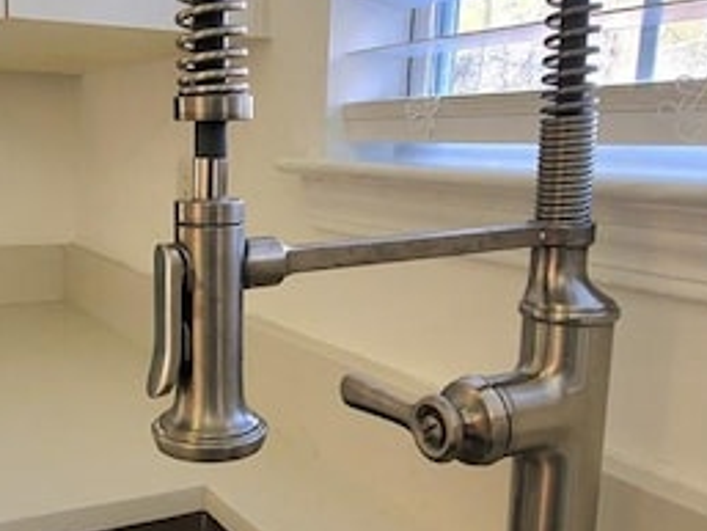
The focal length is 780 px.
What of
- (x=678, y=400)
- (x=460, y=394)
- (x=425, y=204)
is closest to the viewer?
(x=460, y=394)

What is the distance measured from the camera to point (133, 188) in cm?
134

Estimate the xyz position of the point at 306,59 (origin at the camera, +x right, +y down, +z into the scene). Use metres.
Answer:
(-0.06, -0.23, 0.87)

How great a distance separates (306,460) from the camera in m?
0.86

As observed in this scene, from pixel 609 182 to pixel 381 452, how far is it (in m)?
0.36

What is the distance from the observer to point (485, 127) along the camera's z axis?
700 millimetres

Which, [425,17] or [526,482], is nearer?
[526,482]

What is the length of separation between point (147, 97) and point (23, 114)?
17.6 inches

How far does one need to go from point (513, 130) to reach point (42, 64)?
38.6 inches

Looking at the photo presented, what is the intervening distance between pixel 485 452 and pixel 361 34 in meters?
0.54

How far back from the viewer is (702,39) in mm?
573

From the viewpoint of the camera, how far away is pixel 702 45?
0.57 meters

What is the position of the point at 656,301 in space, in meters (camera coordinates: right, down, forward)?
(0.20, 0.02, 0.56)

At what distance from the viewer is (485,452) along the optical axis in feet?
1.40

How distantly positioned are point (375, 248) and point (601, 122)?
0.26 metres

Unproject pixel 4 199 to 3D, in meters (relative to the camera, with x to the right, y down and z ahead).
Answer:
(-0.74, -0.14, 1.56)

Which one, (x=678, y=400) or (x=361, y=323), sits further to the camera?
(x=361, y=323)

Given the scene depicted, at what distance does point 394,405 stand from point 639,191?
0.22 m

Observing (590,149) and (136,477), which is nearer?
(590,149)

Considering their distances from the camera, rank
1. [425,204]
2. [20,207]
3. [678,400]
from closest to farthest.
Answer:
[678,400] → [425,204] → [20,207]

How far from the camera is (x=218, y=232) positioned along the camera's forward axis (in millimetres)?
364

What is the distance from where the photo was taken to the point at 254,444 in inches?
14.6

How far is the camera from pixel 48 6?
81cm
